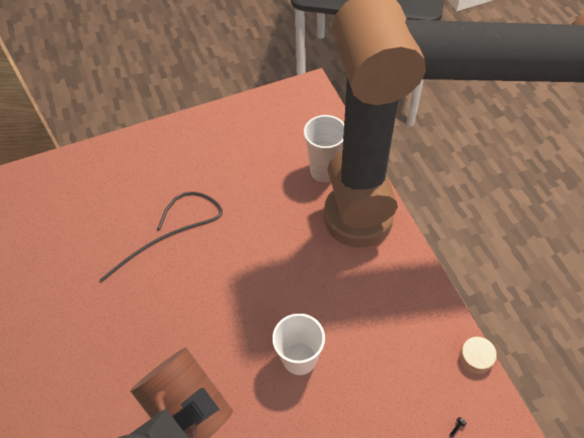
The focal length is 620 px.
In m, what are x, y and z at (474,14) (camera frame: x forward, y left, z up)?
(2.427, -0.718, 0.803)

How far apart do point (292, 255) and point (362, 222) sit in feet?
0.445

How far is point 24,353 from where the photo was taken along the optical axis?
0.968 meters

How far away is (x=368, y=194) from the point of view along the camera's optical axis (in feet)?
3.093

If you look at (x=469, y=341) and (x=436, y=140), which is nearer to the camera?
(x=469, y=341)

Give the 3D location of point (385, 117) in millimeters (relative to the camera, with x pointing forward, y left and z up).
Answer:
(818, -124, 134)

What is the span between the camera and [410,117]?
2088 mm

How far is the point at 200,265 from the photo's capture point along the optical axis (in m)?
1.043

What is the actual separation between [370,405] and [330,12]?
4.051ft

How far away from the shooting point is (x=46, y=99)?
2241 millimetres

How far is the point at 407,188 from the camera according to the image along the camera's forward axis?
6.511 ft

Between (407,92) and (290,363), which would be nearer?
(407,92)

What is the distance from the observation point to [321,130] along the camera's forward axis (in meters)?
1.092

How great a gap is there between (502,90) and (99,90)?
144.6 cm

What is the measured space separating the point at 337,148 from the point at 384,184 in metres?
0.122

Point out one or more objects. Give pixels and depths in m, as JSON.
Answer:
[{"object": "mug", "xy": [179, 387], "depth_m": 0.742}, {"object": "cylinder", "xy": [477, 355], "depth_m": 0.921}, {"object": "cup", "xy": [323, 136], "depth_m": 1.103}]

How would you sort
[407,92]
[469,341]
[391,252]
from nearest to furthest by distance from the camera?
[407,92] < [469,341] < [391,252]

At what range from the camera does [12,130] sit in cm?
149.5
